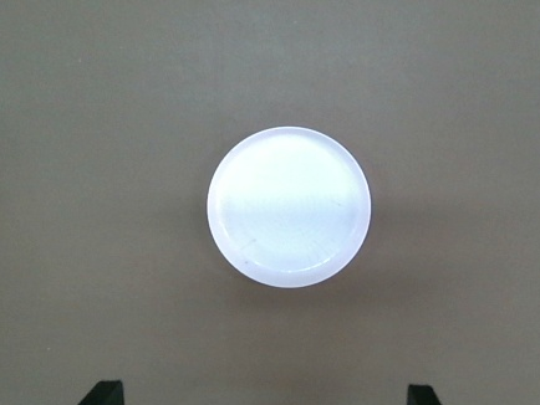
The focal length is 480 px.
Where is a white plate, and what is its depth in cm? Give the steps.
Position in the image: (289, 196)
Opposite edges: (208, 207), (370, 207)
Size in the image = 370 - 208 = 162 px
Real size ~ 18.3 cm
Depth = focal length * real size / size in the image = 480 * 18.3 / 162 = 54.2 cm
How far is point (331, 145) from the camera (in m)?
0.535
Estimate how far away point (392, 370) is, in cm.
59.8
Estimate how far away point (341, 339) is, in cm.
59.0
